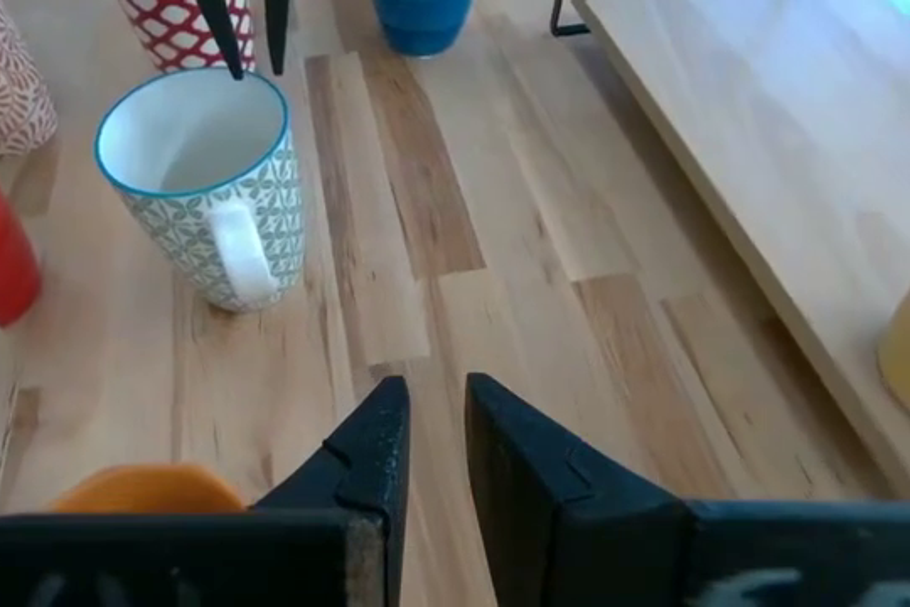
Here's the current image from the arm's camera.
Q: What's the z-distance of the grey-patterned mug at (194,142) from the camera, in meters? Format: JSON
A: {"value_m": 0.279}
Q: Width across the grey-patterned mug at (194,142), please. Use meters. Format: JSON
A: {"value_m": 0.073}
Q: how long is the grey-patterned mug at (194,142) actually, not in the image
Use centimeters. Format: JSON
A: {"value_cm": 11.8}
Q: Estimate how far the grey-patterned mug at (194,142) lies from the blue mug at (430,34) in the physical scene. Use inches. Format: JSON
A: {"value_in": 8.9}
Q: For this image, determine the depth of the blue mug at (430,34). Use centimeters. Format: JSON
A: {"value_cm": 41.4}
